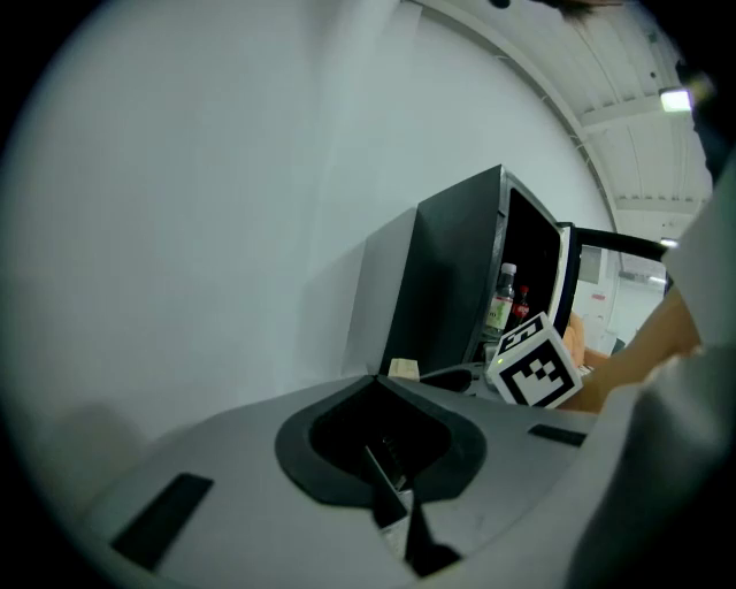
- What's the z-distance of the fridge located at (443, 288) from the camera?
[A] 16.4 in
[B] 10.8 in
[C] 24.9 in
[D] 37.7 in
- A
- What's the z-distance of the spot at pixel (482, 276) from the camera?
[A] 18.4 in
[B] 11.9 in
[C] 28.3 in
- B
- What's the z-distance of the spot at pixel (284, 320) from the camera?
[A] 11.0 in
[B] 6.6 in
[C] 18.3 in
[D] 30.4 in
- C
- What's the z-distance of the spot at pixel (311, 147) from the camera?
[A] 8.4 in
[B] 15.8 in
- B
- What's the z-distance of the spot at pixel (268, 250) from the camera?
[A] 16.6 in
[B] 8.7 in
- A
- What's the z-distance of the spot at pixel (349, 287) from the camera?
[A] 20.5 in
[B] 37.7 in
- A
